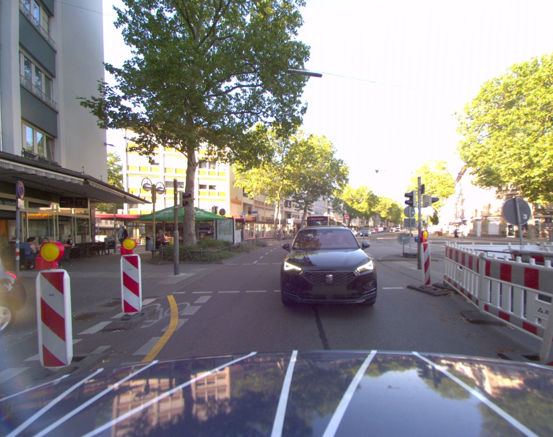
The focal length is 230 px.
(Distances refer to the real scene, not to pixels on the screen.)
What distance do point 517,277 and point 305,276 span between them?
292 cm

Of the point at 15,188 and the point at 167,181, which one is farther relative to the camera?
the point at 167,181

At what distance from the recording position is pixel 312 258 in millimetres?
4857

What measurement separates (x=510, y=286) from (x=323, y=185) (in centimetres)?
4183

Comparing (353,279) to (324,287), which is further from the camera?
(353,279)

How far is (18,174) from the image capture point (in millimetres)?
7698

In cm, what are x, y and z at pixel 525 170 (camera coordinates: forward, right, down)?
(2365, 2724, -527)

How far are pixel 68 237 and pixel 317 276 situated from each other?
19.4m

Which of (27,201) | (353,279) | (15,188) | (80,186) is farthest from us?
(27,201)

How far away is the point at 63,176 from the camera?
898 cm

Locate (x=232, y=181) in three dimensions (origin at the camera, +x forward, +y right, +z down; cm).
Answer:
(3468, -617, -528)

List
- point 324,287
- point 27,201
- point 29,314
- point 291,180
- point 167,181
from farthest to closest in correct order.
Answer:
1. point 291,180
2. point 167,181
3. point 27,201
4. point 324,287
5. point 29,314

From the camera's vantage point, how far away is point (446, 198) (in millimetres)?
47737

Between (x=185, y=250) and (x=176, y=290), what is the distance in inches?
186

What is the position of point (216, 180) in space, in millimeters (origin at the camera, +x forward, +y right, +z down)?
(33542, -8155, -5125)

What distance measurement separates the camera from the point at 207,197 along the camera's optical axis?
33.1 m

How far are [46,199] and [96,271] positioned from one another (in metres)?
5.83

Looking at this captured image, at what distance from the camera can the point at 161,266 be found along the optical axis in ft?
36.1

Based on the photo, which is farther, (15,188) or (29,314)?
(15,188)

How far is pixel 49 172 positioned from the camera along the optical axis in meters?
8.49

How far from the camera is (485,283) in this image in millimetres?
3310

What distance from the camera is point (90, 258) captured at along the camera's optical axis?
597 inches

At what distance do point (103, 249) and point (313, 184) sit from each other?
35544 mm
